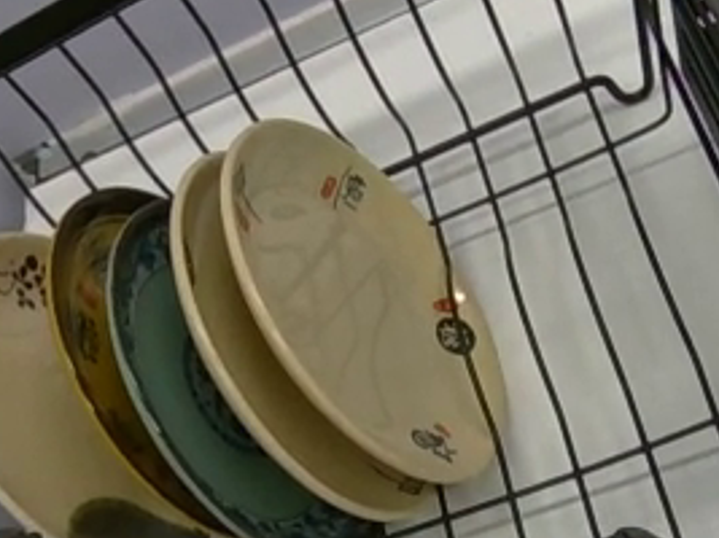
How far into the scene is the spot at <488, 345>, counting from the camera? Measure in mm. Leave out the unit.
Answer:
439
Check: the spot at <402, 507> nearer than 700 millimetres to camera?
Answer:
yes
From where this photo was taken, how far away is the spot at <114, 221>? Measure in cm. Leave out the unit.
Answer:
38.7
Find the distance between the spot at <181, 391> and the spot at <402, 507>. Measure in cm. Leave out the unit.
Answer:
9.1
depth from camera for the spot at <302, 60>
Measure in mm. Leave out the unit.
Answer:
583
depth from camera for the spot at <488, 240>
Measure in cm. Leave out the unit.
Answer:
47.3
